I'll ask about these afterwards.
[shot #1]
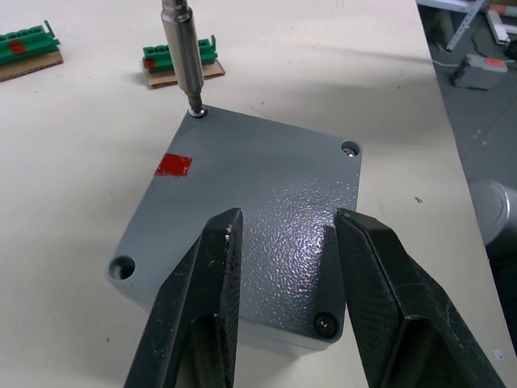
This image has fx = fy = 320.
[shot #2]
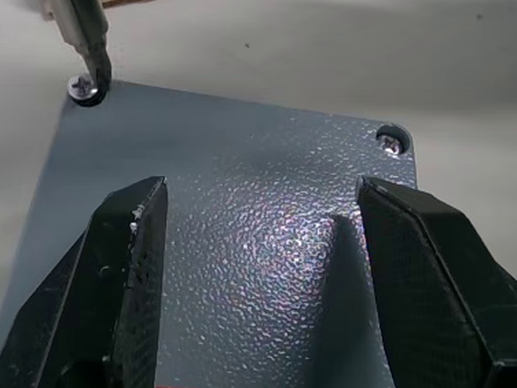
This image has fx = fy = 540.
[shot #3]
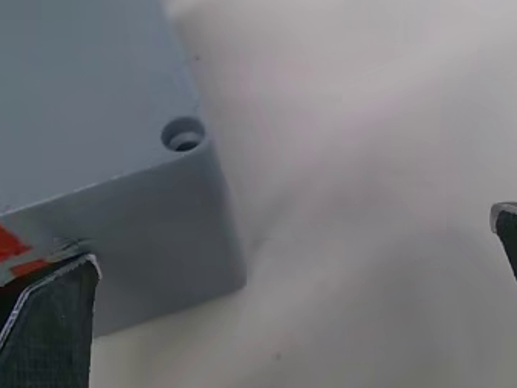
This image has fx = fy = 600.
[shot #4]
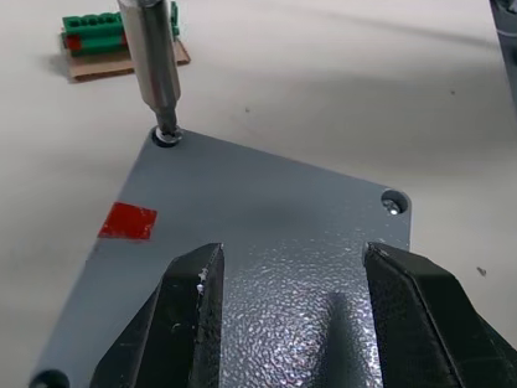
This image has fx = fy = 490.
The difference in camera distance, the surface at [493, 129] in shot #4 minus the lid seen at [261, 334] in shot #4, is 4.6 in.
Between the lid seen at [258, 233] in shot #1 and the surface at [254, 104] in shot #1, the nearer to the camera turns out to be the lid seen at [258, 233] in shot #1.
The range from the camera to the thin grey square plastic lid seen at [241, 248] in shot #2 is 4.3 in.
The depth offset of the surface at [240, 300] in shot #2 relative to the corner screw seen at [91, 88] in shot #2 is -1.5 in.
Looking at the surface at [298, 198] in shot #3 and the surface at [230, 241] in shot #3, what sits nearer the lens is the surface at [230, 241] in shot #3.
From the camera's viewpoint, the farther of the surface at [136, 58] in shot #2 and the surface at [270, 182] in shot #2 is the surface at [136, 58] in shot #2.
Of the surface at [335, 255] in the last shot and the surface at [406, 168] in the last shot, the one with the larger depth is the surface at [406, 168] in the last shot.
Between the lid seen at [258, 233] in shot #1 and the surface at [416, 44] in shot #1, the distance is 9.0 in.
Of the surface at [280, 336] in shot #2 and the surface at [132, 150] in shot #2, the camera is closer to the surface at [280, 336] in shot #2.
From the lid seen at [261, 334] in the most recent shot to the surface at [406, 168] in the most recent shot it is 4.6 in.
